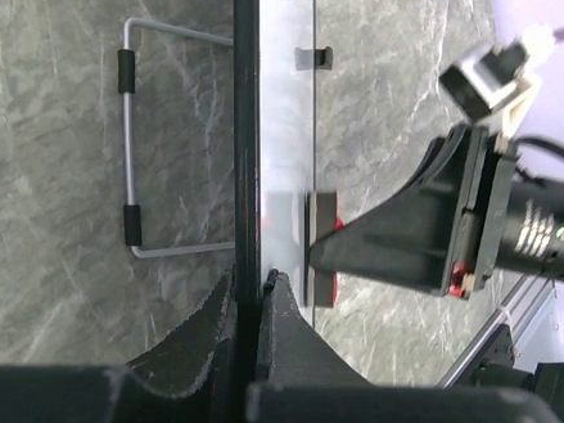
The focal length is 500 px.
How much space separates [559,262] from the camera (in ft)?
0.967

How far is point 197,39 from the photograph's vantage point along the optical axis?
1.176 feet

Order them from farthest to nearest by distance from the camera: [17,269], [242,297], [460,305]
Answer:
[460,305], [17,269], [242,297]

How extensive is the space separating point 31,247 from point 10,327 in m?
0.046

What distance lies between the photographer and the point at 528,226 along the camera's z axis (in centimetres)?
29.0

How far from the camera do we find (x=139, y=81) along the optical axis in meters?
0.328

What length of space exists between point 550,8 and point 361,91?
0.381m

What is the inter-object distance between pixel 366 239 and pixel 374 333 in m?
0.235

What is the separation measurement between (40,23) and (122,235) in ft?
0.436

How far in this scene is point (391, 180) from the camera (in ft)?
1.711

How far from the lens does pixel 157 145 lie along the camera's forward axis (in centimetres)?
33.8

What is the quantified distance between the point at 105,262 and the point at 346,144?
251 millimetres

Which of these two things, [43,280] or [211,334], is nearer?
[211,334]

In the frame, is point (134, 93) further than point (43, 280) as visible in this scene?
Yes

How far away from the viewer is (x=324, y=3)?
1.478 feet

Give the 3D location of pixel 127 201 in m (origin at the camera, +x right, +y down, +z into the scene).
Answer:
(-0.099, -0.007, 0.323)

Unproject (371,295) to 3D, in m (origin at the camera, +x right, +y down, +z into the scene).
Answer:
(0.090, 0.083, 0.501)

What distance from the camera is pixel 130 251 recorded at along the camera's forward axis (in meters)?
0.325

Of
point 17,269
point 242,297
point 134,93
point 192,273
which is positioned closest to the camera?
point 242,297

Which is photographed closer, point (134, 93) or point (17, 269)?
point (17, 269)

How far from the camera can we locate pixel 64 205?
0.973ft

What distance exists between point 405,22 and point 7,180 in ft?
1.396

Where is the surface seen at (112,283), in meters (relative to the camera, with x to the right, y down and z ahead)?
(-0.108, 0.046, 0.317)
